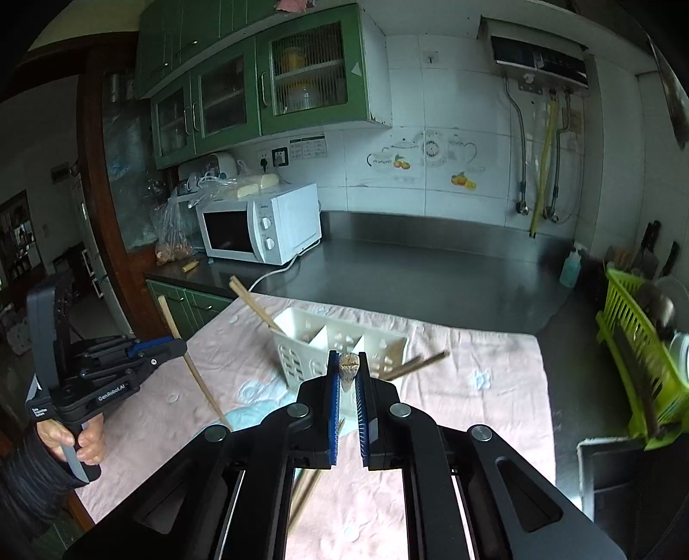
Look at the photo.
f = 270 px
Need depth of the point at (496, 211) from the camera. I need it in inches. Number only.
33.8
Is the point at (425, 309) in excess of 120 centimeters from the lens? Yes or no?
No
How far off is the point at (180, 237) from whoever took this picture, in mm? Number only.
1069
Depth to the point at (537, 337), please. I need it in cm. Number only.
50.7
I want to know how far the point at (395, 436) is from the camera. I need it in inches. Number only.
2.7
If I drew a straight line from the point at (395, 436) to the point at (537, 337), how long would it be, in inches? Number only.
24.9
